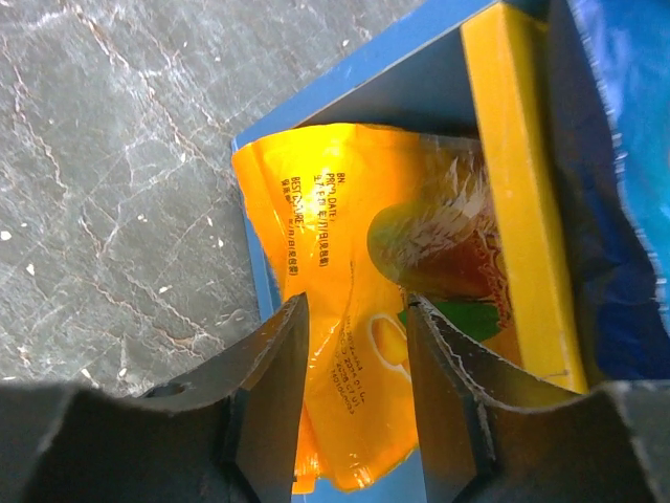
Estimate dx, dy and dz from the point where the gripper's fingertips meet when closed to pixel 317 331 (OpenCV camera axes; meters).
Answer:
(-0.013, 0.010, 0.005)

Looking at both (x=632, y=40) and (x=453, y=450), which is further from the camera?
(x=632, y=40)

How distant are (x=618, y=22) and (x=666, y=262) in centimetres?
5.3

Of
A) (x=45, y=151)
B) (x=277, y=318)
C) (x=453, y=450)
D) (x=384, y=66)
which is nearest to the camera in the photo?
(x=453, y=450)

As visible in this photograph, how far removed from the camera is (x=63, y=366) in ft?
0.540

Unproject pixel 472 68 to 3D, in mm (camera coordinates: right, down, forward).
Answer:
(36, -48, 117)

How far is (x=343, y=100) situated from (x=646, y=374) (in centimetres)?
12.1

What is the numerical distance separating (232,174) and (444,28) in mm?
126

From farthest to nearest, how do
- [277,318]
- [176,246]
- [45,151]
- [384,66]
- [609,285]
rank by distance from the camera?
[176,246]
[45,151]
[384,66]
[277,318]
[609,285]

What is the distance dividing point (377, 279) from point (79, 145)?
0.410 ft

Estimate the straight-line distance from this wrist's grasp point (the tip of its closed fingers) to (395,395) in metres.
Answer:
0.037

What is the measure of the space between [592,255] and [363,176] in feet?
0.263

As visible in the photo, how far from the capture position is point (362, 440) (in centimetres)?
15.3

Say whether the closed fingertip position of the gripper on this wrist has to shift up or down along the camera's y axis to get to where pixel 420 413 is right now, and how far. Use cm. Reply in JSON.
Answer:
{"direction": "down", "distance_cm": 2.2}

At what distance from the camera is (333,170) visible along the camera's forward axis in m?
0.153

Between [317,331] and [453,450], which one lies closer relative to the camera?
[453,450]

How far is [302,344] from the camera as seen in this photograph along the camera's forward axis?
123mm

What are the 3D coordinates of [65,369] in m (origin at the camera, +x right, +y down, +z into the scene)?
(-0.095, 0.042, 0.165)

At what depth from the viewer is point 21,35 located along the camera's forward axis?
0.565 feet

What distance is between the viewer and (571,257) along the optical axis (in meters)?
0.106

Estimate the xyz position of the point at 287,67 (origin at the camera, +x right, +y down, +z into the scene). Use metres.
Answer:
(-0.025, -0.100, 0.247)

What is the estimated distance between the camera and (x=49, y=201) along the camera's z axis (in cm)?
17.0

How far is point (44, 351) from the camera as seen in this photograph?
6.37 inches

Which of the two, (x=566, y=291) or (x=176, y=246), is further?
(x=176, y=246)

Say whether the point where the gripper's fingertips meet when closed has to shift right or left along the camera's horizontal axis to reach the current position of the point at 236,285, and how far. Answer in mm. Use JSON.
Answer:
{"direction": "left", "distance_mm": 52}

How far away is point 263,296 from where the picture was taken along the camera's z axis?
0.694ft

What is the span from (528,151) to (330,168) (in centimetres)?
6.7
